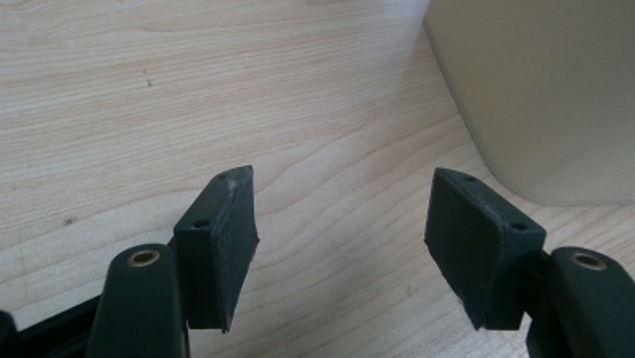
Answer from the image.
In this image, is the point at (x=380, y=129) over 33 centimeters away from the camera? Write 1 for yes and 0 for no.
0

In this image, is the point at (x=338, y=345) over 8 centimeters away from the camera? Write 1 for yes and 0 for no.
1

In this image, is the point at (x=224, y=219) over 6 centimeters away from the camera? Write 1 for yes and 0 for no.
1

In this image, is the point at (x=208, y=284) over 12 centimeters away from the camera? Write 1 for yes and 0 for no.
0

In this image, is the point at (x=634, y=230) over 8 centimeters away from the camera? Write 1 for yes and 0 for no.
1

In this image, is the point at (x=262, y=95) over 12 centimeters away from the camera? Write 1 for yes and 0 for no.
1

From this vantage point, how far off is the point at (x=590, y=117)? Give it in cm. Leave out the unit.
11.5

Say how far the point at (x=634, y=230) is from the point at (x=224, y=219). Give it in cm. Leave out the unit.
17.2

